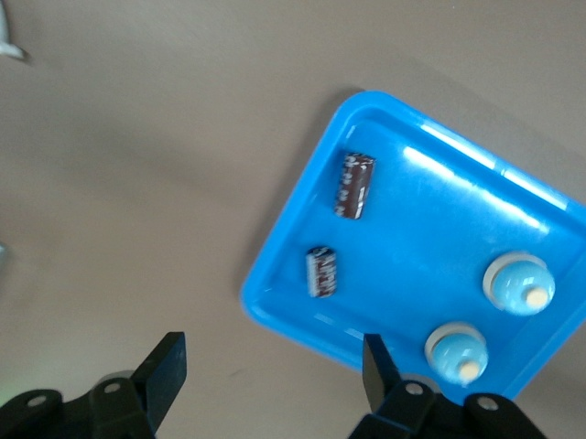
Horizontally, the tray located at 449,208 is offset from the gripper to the right.
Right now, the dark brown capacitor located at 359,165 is 21.3 centimetres from the gripper tips.
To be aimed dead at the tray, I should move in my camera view up.
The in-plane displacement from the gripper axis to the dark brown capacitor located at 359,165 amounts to 6.9 centimetres to the right and 10.1 centimetres up.
